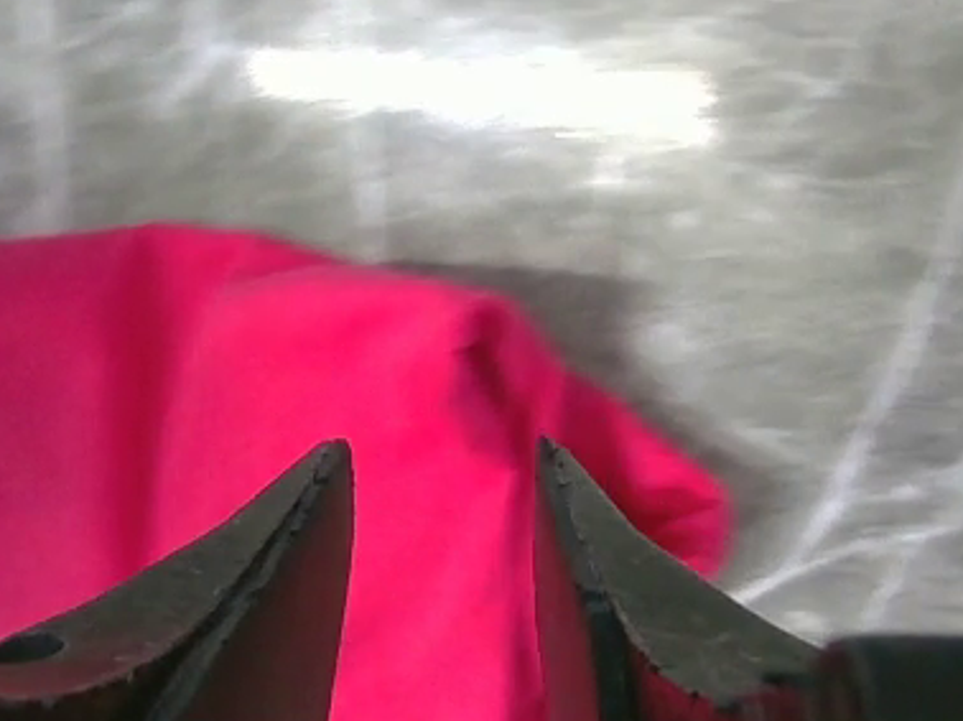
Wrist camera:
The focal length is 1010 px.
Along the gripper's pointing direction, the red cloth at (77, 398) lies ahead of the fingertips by 0.086 meters.
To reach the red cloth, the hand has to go left.
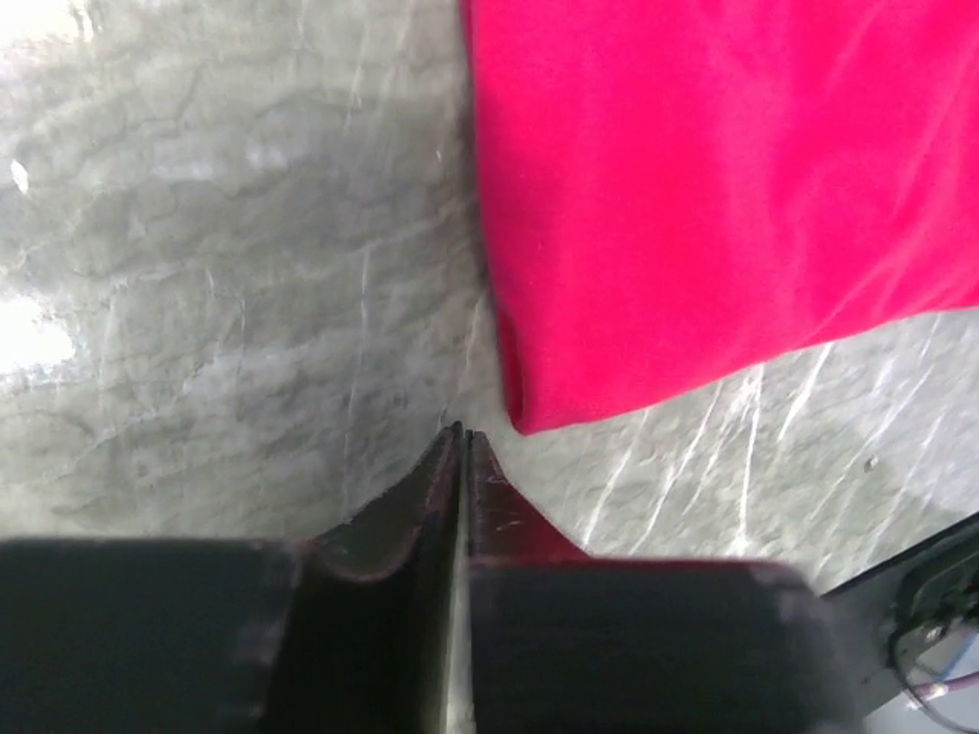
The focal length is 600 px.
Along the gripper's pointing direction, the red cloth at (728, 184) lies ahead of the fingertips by 0.059 meters.
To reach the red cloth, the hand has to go right.
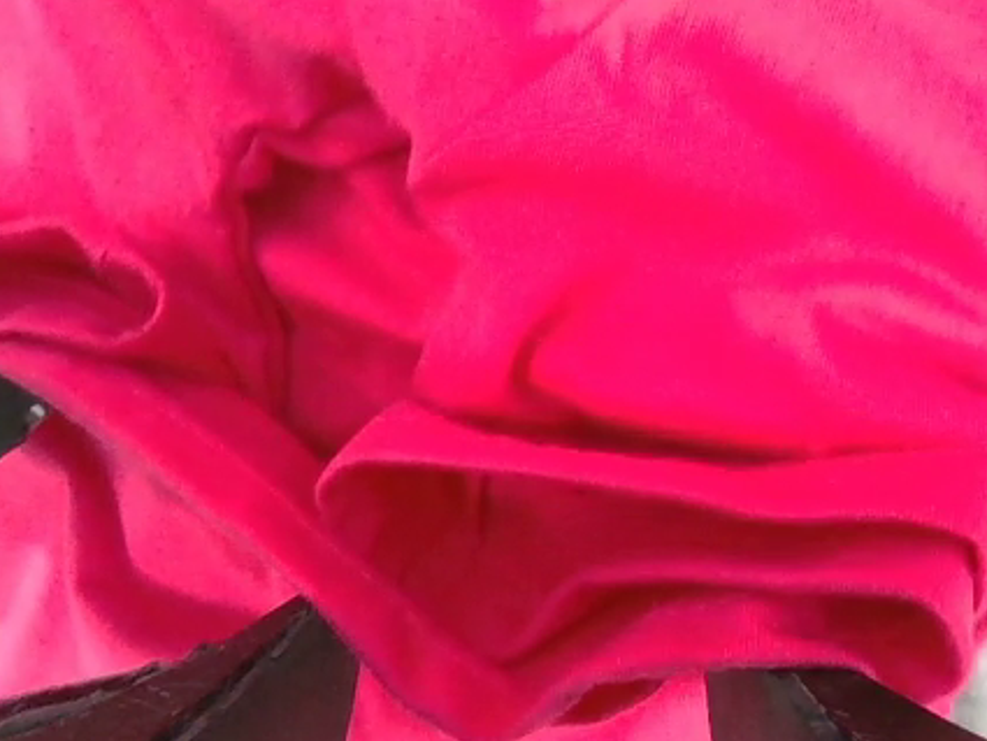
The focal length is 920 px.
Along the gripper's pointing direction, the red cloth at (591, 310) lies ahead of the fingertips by 0.023 meters.
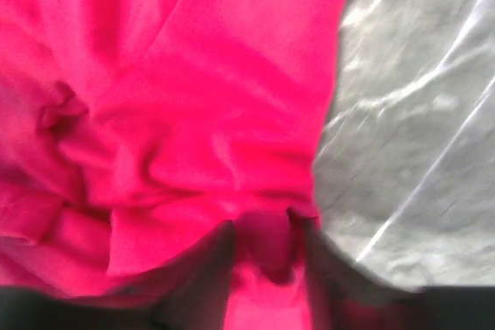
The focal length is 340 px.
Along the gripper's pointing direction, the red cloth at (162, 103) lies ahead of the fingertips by 0.036 meters.
